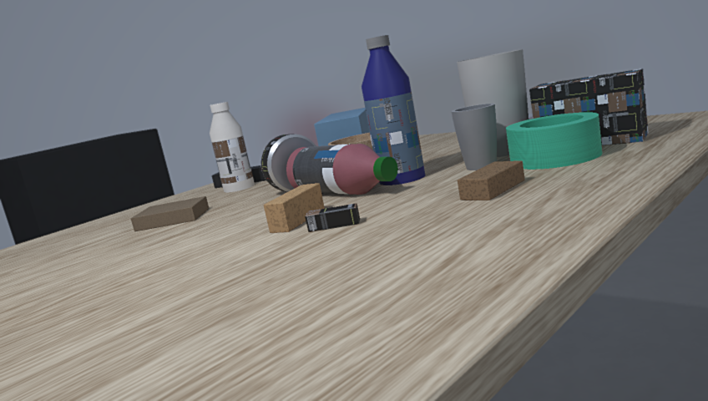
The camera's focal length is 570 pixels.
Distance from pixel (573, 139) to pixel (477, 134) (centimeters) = 11.8 centimeters
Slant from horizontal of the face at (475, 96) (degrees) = 88 deg
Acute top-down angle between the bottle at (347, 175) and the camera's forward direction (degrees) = 40 deg
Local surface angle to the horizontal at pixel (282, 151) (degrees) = 90 deg
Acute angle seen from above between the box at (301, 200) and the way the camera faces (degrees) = 27 deg
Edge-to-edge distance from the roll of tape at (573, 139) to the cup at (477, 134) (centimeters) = 1.3 centimeters
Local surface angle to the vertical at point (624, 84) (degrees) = 0 deg
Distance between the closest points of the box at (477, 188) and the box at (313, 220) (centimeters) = 10.9 centimeters
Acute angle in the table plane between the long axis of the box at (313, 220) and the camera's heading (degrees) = 83 deg
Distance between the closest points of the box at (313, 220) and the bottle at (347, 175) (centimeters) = 8.8 centimeters
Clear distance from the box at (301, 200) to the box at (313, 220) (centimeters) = 2.1 centimeters
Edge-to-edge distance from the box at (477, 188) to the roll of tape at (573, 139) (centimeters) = 5.2 centimeters
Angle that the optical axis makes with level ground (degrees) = 12 deg
